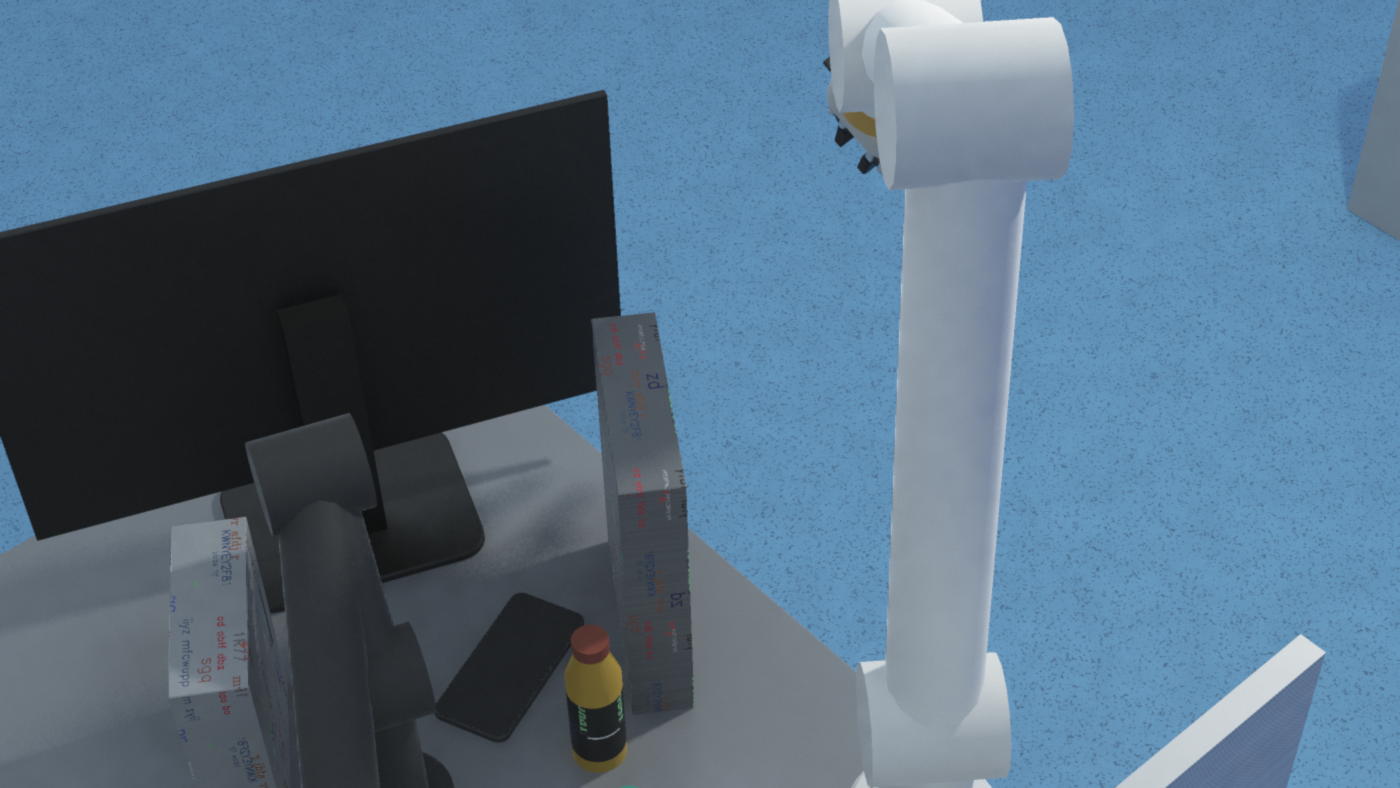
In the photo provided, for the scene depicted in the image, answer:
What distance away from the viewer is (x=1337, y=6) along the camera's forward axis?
13.118 ft

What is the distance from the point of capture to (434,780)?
1795mm

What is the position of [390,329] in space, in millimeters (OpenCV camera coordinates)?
(-265, -55, 1895)

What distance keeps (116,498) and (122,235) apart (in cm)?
28.9

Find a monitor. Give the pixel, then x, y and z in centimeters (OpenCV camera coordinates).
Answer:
(311, 326), at (-32.1, -5.6, 182.6)

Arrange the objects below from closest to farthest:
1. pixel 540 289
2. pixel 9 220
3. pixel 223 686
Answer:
pixel 223 686 < pixel 540 289 < pixel 9 220

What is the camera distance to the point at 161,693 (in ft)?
6.256

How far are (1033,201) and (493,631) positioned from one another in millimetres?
1919

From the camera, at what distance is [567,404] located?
10.906ft

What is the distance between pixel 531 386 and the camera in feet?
6.563

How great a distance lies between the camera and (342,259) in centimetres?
182.4

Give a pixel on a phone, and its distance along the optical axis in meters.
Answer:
(508, 667), 1.909 meters

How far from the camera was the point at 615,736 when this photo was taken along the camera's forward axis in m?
1.814

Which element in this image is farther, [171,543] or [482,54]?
[482,54]

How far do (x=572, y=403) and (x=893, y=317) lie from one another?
1.721ft

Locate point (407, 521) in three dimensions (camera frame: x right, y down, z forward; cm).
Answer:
(-26.8, 11.7, 202.8)

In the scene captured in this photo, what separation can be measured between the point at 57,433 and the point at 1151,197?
2228 millimetres

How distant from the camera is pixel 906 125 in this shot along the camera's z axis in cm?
127.0

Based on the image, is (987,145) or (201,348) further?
(201,348)
